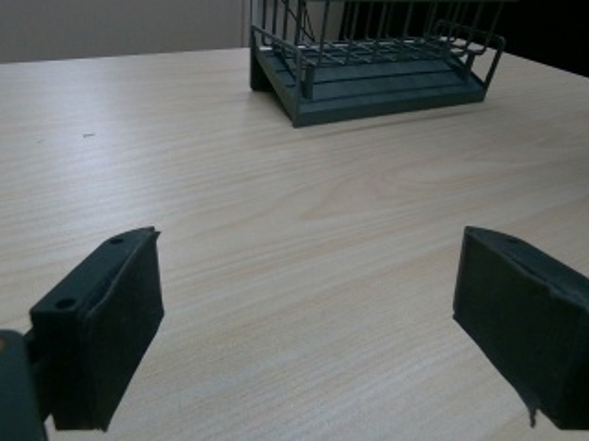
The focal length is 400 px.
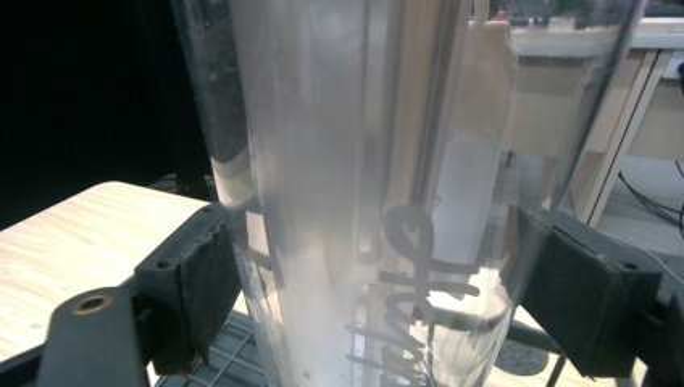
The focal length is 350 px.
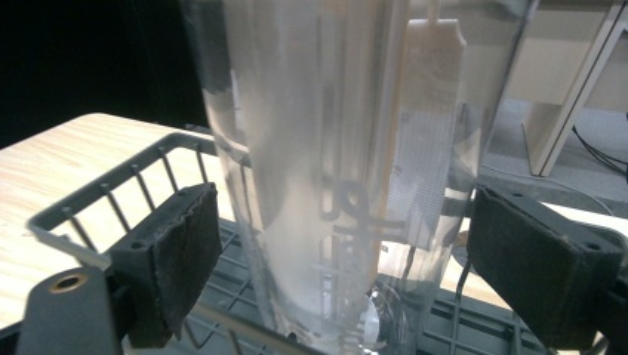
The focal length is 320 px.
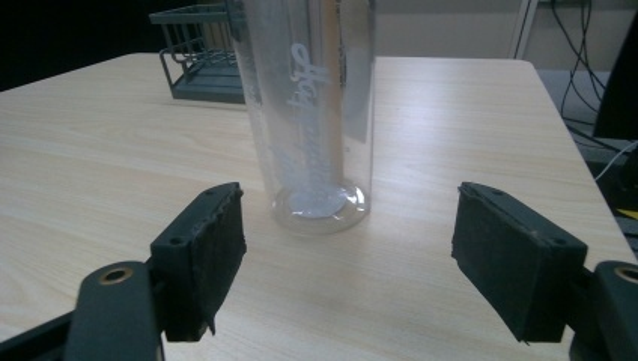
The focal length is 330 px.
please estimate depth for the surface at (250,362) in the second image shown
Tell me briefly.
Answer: 8.5 inches.
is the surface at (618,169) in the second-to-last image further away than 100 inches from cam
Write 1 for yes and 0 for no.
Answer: 0
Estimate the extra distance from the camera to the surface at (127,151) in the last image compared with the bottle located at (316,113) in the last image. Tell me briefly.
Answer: Depth difference is 6.3 inches.
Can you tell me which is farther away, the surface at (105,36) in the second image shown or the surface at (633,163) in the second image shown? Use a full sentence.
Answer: The surface at (633,163) in the second image shown sits farther back.
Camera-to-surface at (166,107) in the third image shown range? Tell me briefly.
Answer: 56.3 inches.
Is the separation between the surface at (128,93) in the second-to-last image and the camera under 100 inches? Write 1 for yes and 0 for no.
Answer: 1
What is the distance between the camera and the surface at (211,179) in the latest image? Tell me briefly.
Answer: Maybe 11.0 inches.
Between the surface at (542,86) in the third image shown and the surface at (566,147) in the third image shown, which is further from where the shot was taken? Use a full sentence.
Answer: The surface at (566,147) in the third image shown, it's more distant.
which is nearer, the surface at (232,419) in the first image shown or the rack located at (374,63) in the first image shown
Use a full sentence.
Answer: Pretty sure it's the surface at (232,419) in the first image shown.
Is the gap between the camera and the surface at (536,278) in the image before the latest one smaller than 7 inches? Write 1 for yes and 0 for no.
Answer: 1
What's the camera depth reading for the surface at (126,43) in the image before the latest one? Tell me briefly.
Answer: 49.0 inches.
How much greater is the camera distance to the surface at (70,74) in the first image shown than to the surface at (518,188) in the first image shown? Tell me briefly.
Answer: Roughly 3.8 inches.
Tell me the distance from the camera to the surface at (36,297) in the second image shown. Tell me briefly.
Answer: I'd say 12.6 inches.
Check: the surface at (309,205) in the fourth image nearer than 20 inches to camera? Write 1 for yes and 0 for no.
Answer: 1
